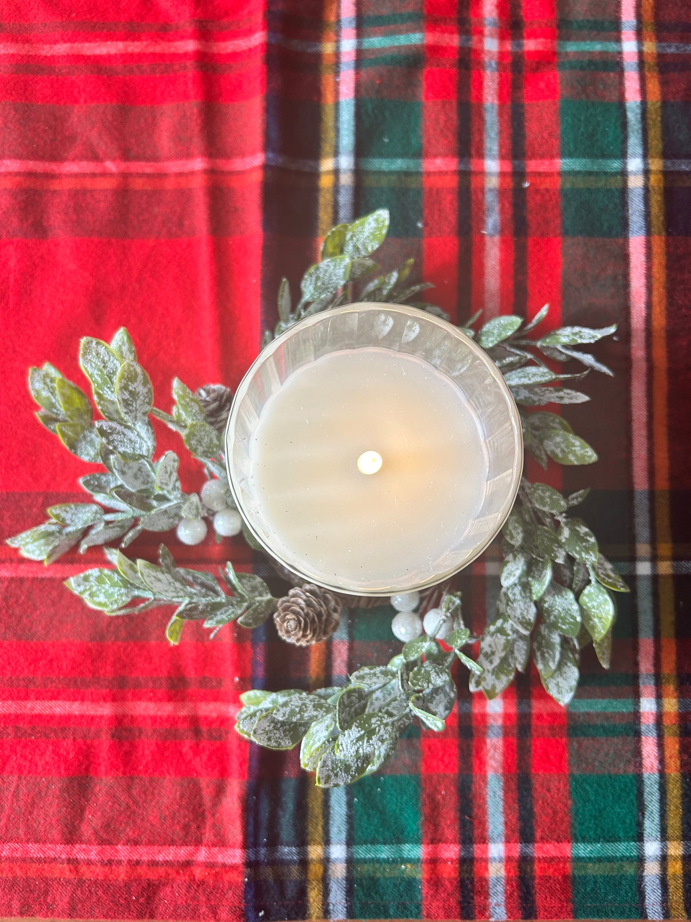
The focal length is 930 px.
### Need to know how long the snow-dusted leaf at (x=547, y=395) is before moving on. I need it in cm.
3.0

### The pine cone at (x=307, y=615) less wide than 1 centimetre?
No

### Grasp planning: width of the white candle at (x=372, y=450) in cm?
10.1

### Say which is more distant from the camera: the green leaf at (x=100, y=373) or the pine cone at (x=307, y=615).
pine cone

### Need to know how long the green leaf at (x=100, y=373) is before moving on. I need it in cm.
2.8

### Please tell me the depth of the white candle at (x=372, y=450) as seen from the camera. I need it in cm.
32.4

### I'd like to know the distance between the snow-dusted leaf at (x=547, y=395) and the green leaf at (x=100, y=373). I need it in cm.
16.6

